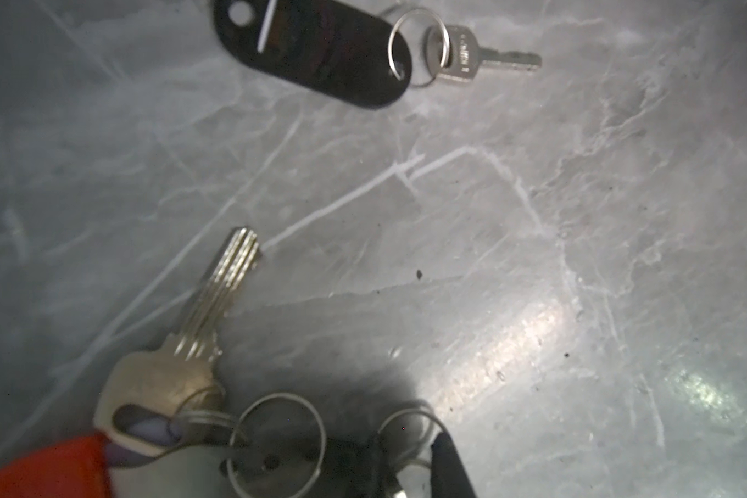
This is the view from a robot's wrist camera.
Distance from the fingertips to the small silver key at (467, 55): 10.2 cm.
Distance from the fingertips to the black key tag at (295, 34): 10.4 cm.
